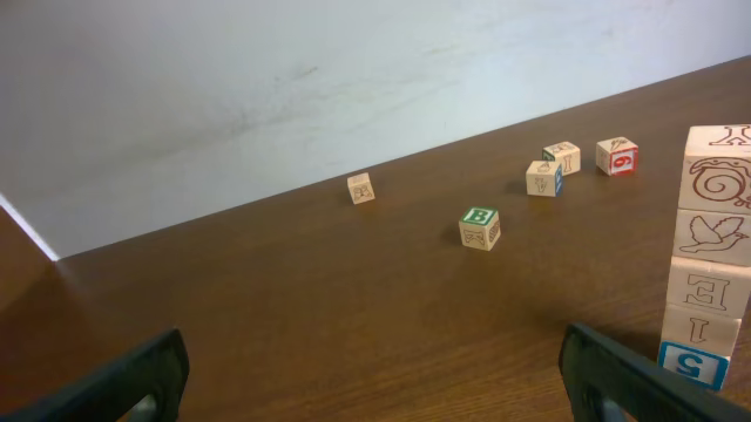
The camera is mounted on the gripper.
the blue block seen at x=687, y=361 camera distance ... 221 millimetres
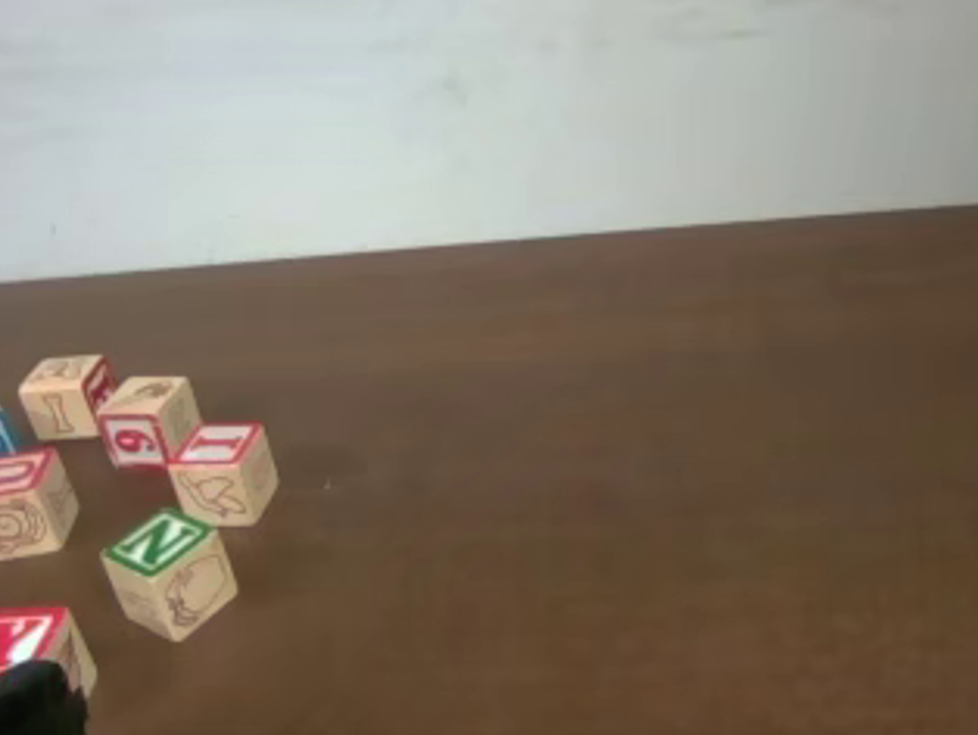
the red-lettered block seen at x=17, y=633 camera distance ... 319 millimetres
